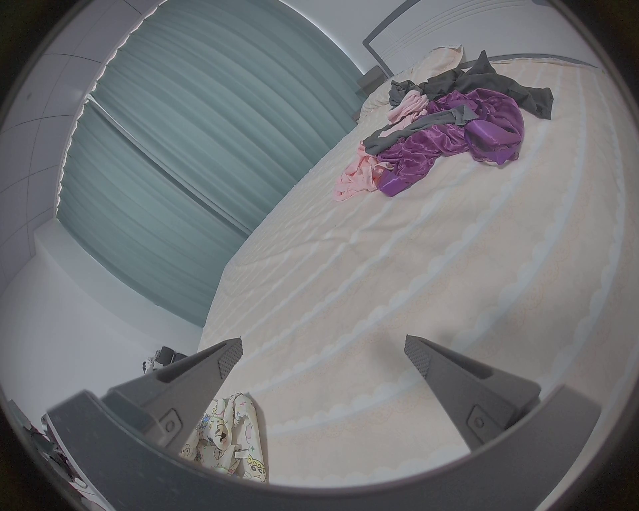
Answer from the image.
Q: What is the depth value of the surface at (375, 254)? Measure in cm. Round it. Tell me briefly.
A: About 25 cm.
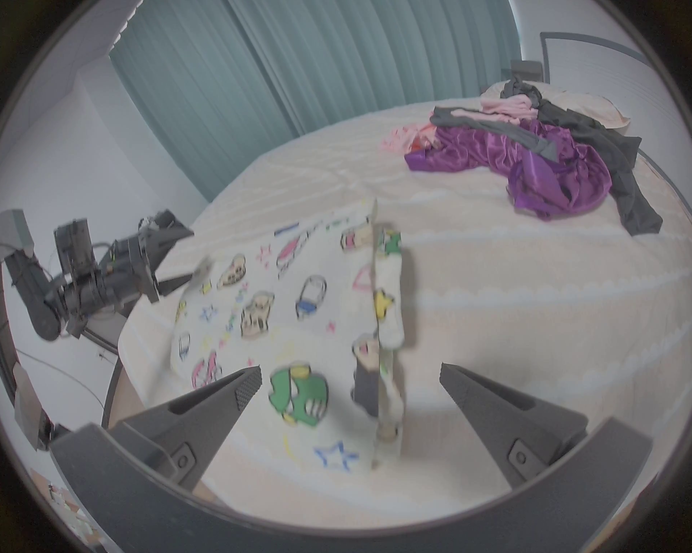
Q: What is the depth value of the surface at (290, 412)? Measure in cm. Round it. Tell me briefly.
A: About 12 cm.
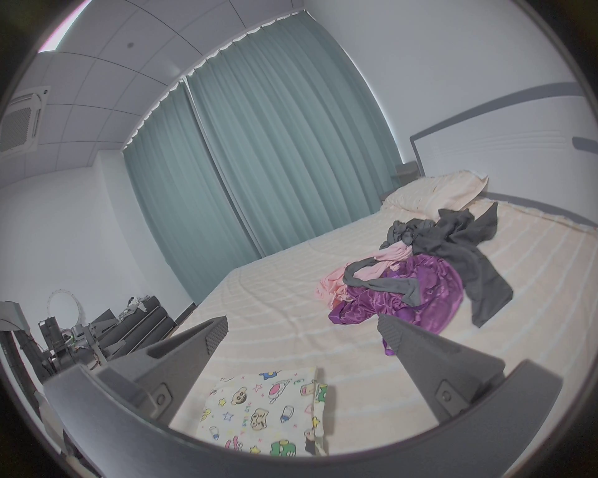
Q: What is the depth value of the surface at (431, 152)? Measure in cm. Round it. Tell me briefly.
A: About 87 cm.
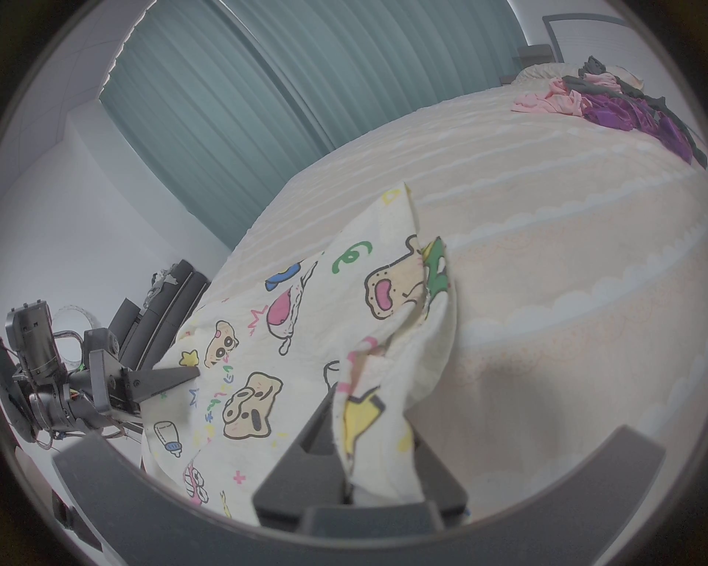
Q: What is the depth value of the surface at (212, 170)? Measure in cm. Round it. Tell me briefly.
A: About 133 cm.
